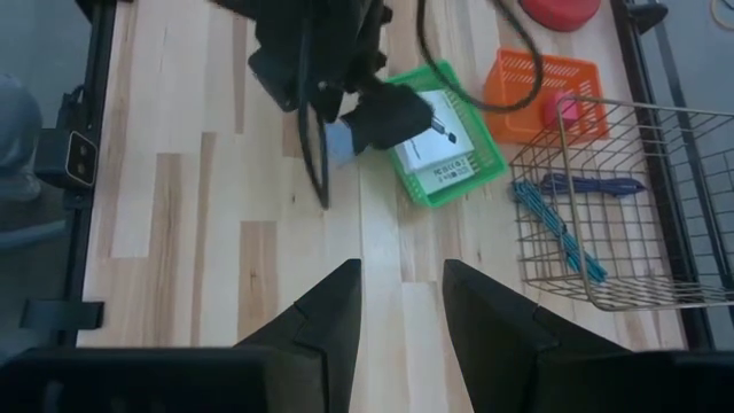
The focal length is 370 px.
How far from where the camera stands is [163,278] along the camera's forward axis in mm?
370

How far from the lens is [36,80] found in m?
1.12

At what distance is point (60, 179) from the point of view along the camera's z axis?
0.33 meters

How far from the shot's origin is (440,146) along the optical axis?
16.30 inches

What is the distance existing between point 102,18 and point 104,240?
0.833ft

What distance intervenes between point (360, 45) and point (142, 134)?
0.858ft

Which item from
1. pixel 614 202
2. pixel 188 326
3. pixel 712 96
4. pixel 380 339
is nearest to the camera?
pixel 188 326

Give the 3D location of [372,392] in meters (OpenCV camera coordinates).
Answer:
(0.004, 0.194, 0.391)

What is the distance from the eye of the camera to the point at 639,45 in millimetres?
582

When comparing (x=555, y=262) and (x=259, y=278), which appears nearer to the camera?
(x=259, y=278)

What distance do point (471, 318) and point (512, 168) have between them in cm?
45.3

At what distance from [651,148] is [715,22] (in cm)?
235.3

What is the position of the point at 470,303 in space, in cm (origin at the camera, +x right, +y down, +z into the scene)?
(2.3, 2.1, 8.4)

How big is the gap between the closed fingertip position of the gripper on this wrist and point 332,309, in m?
0.04

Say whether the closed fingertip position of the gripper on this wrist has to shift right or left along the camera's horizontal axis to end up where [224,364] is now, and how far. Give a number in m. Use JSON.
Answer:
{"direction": "left", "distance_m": 0.024}

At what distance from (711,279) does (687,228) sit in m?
0.07

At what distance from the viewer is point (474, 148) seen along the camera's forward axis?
426 mm

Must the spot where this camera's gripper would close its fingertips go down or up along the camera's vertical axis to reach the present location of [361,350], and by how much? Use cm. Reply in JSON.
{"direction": "down", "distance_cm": 13.3}

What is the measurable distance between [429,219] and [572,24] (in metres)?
0.39

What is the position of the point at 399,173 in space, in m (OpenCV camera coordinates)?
(0.037, -0.042, 0.447)

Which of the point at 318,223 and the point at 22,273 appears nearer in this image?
the point at 318,223

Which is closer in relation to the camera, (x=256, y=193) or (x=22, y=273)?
(x=256, y=193)

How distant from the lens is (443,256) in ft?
1.46

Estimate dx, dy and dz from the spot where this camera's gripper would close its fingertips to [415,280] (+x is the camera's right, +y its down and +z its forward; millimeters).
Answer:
(44, 64, 321)

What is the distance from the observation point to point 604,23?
0.60 metres

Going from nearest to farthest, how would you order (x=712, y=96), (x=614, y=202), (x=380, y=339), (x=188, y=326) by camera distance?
(x=188, y=326)
(x=380, y=339)
(x=614, y=202)
(x=712, y=96)

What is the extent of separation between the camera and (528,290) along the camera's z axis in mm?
461
